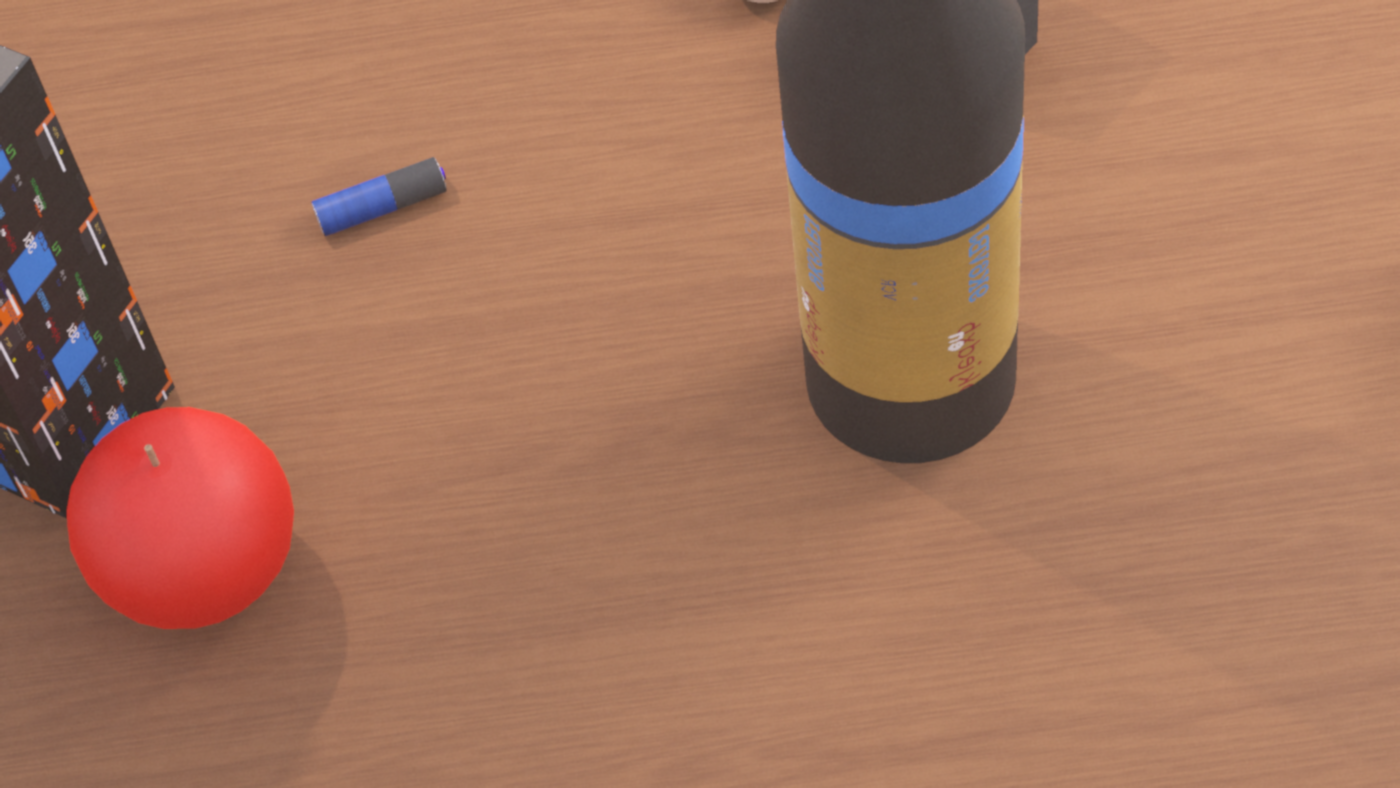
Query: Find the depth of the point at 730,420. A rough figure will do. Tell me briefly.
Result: Somewhere near 982 millimeters.
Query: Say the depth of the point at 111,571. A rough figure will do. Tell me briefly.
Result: I'd estimate 907 millimeters.
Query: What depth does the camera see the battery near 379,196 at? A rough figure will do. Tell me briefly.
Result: I'd say 1036 millimeters.
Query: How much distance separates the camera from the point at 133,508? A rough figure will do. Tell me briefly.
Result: 901 millimeters from the camera.
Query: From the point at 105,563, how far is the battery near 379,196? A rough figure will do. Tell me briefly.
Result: Just about 199 millimeters.
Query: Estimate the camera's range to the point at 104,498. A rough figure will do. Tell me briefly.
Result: It's about 906 millimeters away.
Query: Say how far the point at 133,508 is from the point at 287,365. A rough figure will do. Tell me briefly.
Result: Just about 125 millimeters.
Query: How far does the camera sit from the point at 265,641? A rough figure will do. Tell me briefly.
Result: The depth is 947 millimeters.
